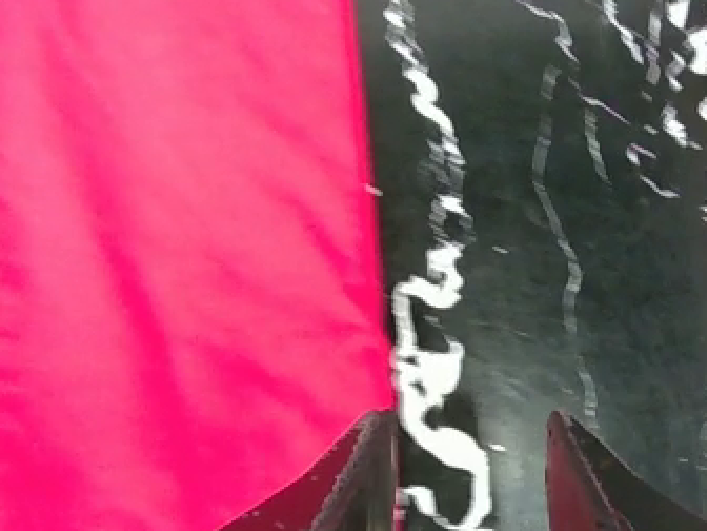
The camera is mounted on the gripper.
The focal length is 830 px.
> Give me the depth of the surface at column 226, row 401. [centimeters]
roughly 28.1 cm
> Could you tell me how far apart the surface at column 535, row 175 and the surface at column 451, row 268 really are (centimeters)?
roughly 4.6 cm
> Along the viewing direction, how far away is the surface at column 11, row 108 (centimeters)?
roughly 30.2 cm
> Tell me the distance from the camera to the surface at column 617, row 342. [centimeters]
roughly 28.6 cm
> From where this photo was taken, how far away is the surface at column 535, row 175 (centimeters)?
roughly 29.7 cm
